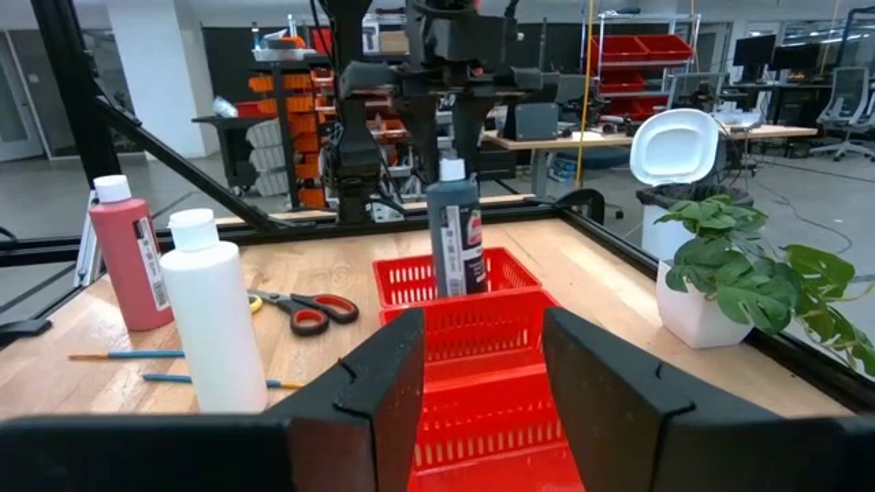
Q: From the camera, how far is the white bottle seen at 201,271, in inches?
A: about 11.4 inches
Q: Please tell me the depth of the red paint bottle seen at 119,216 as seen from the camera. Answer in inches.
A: about 17.0 inches
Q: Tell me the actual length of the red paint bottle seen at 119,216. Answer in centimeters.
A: about 16.4 centimeters
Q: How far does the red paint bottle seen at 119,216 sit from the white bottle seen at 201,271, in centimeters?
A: about 22.0 centimeters
